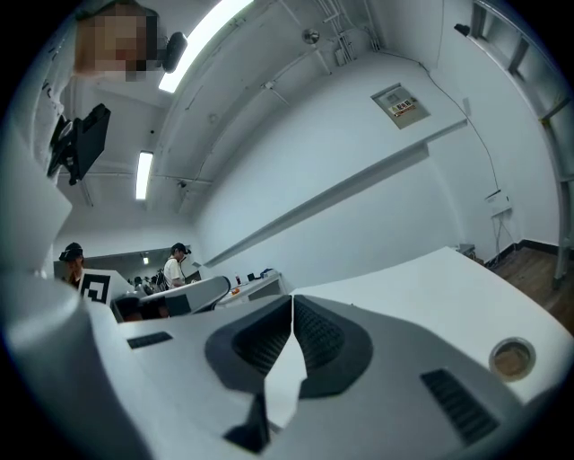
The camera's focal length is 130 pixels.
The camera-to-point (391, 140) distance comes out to 108.5 cm.
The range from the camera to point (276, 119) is 185.6 cm.
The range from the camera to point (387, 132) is 109.6 cm.
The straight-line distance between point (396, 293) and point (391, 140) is 154.2 cm.
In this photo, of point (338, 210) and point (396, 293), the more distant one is point (338, 210).
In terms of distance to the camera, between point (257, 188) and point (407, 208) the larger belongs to point (257, 188).
